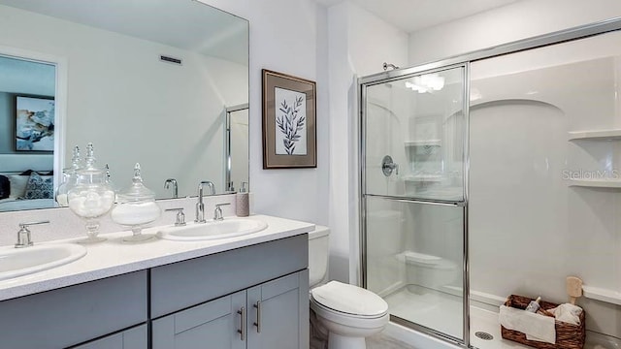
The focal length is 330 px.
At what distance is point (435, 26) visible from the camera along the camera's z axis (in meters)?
2.86

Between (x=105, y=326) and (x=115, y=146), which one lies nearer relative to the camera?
(x=105, y=326)

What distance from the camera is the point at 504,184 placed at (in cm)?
259

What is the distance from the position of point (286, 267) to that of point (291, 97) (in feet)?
4.02

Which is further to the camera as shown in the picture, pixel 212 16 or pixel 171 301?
pixel 212 16

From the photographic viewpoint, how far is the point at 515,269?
8.29 ft

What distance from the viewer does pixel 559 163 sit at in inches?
91.3

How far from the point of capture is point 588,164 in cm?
219

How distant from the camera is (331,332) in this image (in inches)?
72.7

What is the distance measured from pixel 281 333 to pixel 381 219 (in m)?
1.36

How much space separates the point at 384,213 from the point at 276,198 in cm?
92

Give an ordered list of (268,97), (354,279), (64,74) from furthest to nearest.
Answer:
1. (354,279)
2. (268,97)
3. (64,74)

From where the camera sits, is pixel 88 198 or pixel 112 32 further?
pixel 112 32

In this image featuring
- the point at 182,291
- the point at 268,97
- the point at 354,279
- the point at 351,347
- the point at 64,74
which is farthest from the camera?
the point at 354,279

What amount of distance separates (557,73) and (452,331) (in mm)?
1898

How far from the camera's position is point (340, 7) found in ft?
8.02

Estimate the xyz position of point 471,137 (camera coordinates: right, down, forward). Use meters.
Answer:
(1.35, -0.31, 2.75)

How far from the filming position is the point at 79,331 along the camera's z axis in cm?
93

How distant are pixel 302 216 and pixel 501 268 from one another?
1638 mm

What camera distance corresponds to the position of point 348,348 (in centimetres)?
178

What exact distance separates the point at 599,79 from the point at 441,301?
1827mm

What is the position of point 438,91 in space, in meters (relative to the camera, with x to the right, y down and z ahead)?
(0.88, -0.57, 2.26)

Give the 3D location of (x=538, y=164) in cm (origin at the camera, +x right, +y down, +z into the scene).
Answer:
(168, -8, 242)
